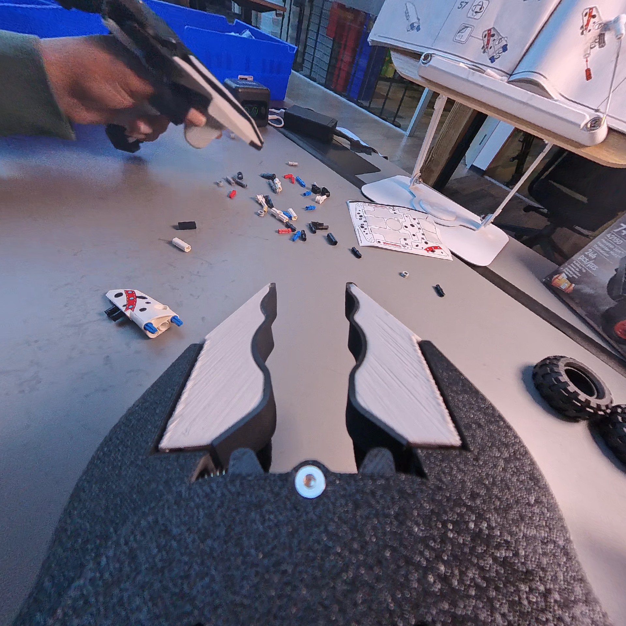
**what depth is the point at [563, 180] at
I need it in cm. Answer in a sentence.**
The distance from the camera to the point at [563, 180] is 173.2 centimeters.

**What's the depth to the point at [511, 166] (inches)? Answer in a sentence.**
The point at [511, 166] has a depth from the camera of 128.2 inches.

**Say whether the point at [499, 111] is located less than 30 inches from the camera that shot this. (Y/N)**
Y

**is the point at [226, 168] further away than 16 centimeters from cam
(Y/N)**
Y

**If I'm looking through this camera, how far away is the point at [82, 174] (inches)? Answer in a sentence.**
The distance from the camera to the point at [82, 174] is 11.3 inches.

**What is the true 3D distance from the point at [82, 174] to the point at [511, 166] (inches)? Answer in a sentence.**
The point at [82, 174] and the point at [511, 166] sit about 171.6 inches from each other.

